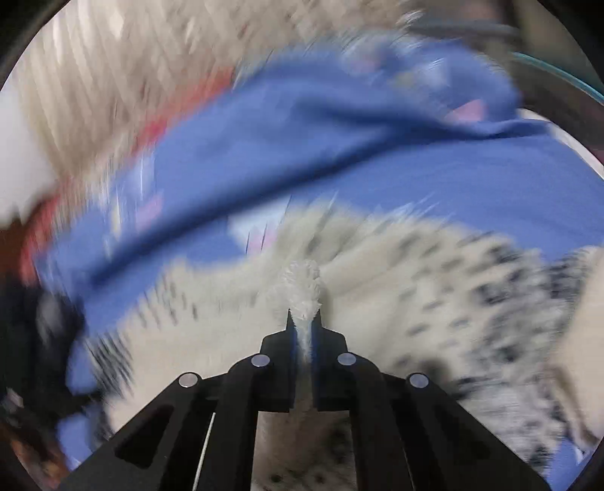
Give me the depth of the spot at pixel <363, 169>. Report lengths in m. 0.300
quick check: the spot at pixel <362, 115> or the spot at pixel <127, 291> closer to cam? spot at pixel <362, 115>
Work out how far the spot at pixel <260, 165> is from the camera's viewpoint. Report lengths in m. 0.302
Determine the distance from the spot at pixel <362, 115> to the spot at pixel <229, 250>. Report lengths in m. 0.259
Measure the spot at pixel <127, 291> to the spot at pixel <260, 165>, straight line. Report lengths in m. 0.314
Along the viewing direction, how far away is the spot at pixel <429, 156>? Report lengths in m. 0.269
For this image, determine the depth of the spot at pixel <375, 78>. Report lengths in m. 0.261
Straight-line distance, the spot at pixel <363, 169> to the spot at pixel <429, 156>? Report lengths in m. 0.099
